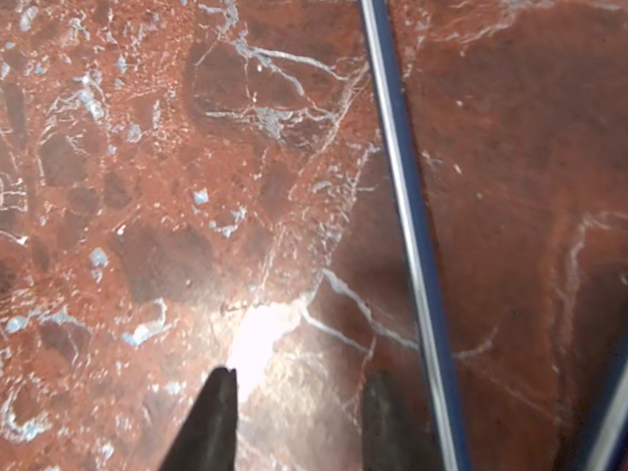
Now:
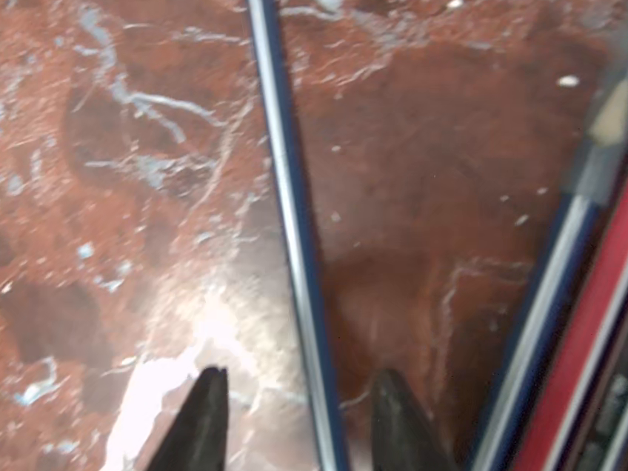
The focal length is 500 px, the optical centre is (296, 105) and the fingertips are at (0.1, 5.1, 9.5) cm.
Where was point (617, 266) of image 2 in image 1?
out of view
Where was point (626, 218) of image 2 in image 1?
out of view
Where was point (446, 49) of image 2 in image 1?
[575, 10]
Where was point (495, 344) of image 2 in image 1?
[625, 297]
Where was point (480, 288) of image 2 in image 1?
[610, 241]
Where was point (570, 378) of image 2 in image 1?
out of view
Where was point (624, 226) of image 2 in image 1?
out of view
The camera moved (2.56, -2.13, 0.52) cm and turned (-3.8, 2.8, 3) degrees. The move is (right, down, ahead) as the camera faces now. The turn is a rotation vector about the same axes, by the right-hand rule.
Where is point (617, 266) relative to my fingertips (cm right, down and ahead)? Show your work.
In image 1: out of view, so can't triangulate
Estimated depth ~ 10.3 cm
Right of the camera ~ 6.6 cm
Down from the camera ~ 3.1 cm
From the fingertips = (right, down, depth) - fingertips = (6.6, 3.1, 10.3) - (0.1, 5.1, 9.5) = (6.5, -2.0, 0.8) cm
Between the fingers? no
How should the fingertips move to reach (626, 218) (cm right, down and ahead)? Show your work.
In image 1: out of view, so can't triangulate
Estimated depth ~ 10.3 cm
Right of the camera = (x - centre x) * depth / focal length = (626 - 296) * 10.3 / 500 = 6.8 cm
Down from the camera = (y - centre y) * depth / focal length = (218 - 105) * 10.3 / 500 = 2.3 cm
From the fingertips = (right, down, depth) - fingertips = (6.8, 2.3, 10.3) - (0.1, 5.1, 9.5) = (6.7, -2.8, 0.8) cm
Between the fingers? no
